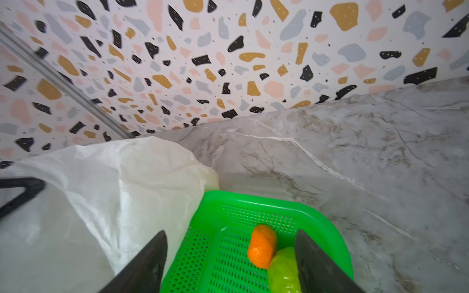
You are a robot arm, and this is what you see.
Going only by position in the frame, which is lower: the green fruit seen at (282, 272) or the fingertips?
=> the green fruit seen at (282, 272)
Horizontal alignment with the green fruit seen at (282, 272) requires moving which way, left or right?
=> right
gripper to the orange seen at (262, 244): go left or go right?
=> right
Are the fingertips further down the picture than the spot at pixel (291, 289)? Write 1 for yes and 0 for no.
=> 0
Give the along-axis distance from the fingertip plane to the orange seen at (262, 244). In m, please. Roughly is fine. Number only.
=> 0.11
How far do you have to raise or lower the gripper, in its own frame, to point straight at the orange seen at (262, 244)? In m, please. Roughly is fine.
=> down by 0.17
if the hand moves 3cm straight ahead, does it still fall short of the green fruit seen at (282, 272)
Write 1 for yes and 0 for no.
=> 1
